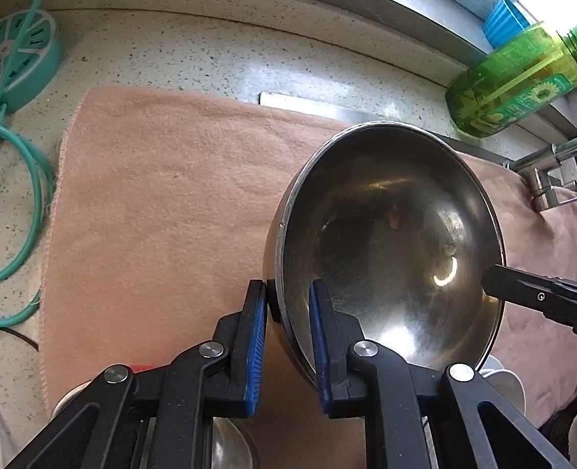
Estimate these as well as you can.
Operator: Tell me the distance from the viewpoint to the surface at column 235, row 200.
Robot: It's roughly 21.0 cm from the lens.
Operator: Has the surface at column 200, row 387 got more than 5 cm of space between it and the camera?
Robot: Yes
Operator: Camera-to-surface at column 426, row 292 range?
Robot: Estimated at 17.1 cm.
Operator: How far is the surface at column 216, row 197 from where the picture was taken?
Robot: Estimated at 20.5 cm.
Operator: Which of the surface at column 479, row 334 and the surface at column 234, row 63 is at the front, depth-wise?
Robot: The nearer one is the surface at column 479, row 334.
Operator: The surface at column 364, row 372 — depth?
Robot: It's roughly 7.4 cm from the lens.
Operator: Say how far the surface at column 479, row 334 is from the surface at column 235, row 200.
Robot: The distance is about 17.8 cm.
